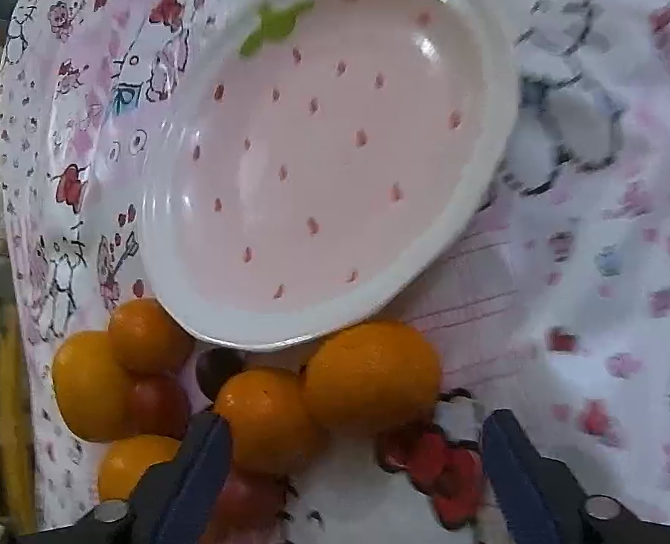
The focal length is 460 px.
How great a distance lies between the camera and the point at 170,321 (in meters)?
0.207

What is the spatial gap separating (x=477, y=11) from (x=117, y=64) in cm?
31.4

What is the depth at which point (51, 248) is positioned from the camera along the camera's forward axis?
1.011ft

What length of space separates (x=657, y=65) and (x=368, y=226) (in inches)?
5.20

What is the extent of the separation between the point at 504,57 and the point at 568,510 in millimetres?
137

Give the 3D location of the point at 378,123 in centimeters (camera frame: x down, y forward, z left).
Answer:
(-6.5, 19.3, -1.8)

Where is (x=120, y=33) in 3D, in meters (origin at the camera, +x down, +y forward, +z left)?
(-0.223, 0.352, 0.199)

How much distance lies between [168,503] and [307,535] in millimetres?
103

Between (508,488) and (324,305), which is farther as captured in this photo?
(324,305)

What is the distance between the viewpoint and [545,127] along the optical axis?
14.5cm

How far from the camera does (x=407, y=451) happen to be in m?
0.148

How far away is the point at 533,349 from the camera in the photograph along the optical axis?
0.125 meters

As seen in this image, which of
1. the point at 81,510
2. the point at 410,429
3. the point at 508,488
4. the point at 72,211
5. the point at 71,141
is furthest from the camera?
the point at 71,141

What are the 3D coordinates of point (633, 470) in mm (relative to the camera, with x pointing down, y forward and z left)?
(53, 97, -81)

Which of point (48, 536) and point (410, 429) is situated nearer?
point (48, 536)

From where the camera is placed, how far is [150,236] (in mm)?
227

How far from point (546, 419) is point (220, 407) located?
114 mm

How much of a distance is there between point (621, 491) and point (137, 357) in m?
0.206

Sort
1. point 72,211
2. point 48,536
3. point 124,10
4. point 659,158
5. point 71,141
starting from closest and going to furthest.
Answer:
point 48,536
point 659,158
point 72,211
point 71,141
point 124,10

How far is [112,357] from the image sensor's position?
0.704 feet

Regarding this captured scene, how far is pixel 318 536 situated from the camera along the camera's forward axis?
0.156 metres

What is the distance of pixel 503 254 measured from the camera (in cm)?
14.3
